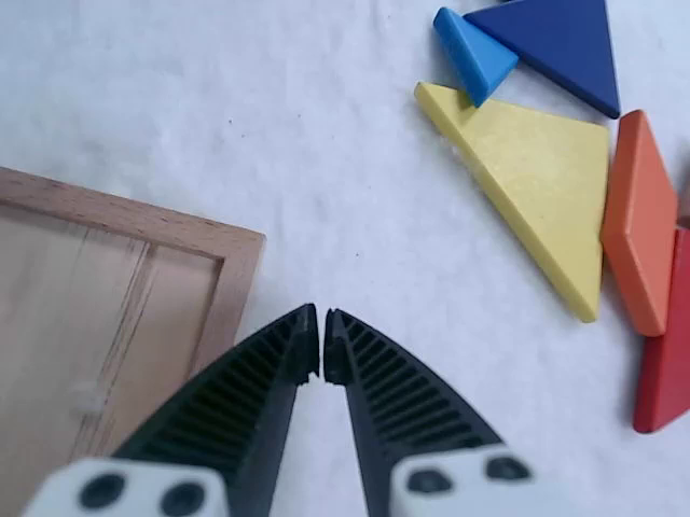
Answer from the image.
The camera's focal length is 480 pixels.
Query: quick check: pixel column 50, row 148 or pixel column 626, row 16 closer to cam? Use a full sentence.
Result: Of pixel column 50, row 148 and pixel column 626, row 16, the one in front from the camera's view is pixel column 50, row 148.
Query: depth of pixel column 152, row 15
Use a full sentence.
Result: Relative to the camera, pixel column 152, row 15 sits at a depth of 0.174 meters.
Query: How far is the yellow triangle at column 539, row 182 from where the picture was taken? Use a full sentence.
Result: The yellow triangle at column 539, row 182 has a depth from the camera of 0.163 meters.
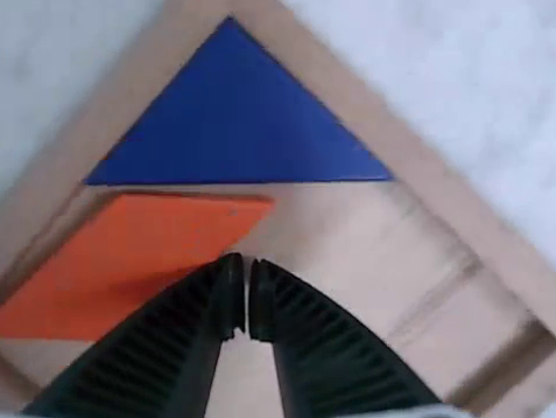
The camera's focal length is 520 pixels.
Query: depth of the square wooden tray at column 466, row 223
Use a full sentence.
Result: Relative to the camera, the square wooden tray at column 466, row 223 sits at a depth of 0.124 meters.
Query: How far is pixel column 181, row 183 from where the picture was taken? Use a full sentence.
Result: Pixel column 181, row 183 has a depth from the camera of 0.121 meters.
